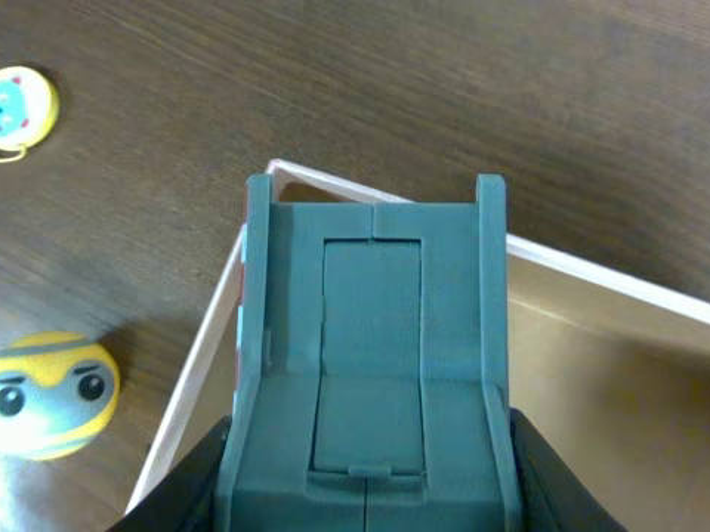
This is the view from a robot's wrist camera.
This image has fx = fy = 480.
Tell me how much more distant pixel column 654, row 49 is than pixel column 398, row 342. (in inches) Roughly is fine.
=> 6 inches
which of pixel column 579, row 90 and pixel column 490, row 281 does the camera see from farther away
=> pixel column 579, row 90
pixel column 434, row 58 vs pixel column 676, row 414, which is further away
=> pixel column 434, row 58
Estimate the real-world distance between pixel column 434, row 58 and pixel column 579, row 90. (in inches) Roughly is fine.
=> 3 inches
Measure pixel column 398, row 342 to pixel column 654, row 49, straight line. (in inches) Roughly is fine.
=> 9 inches
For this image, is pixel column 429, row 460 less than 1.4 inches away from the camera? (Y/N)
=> N
